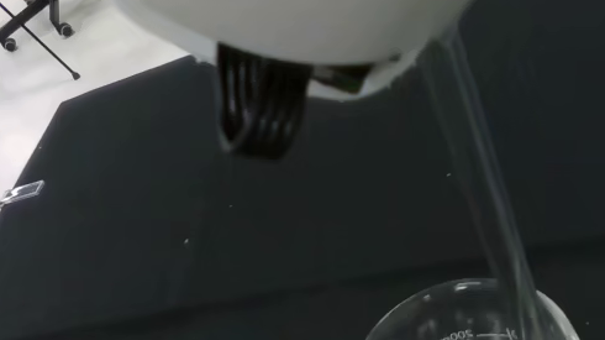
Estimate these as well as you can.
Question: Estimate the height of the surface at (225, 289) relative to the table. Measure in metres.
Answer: 0.00

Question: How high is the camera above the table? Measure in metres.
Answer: 0.29

